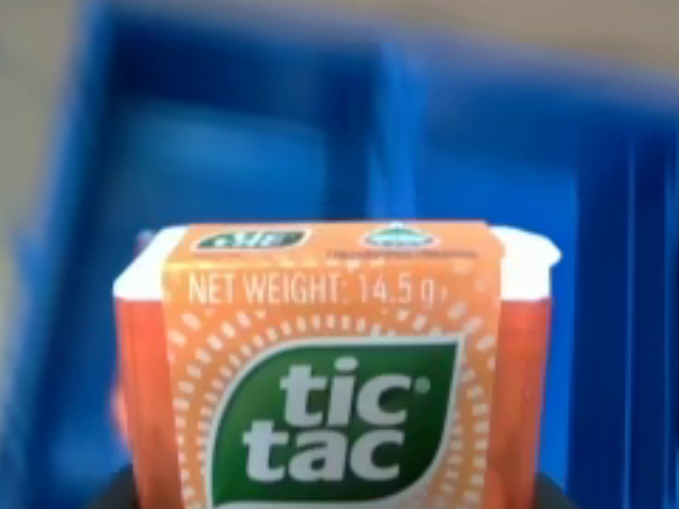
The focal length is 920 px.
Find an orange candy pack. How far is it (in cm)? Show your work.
Pixel: (332, 343)
Endpoints: (134, 460), (533, 460)
Apparent span = 533 - 134 = 399 px
True span ~ 3.3 cm
Depth = focal length * true span / apparent span = 920 * 3.3 / 399 = 7.6 cm
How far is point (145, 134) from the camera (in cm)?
34.6
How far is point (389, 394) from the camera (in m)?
0.07
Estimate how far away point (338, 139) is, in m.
0.35
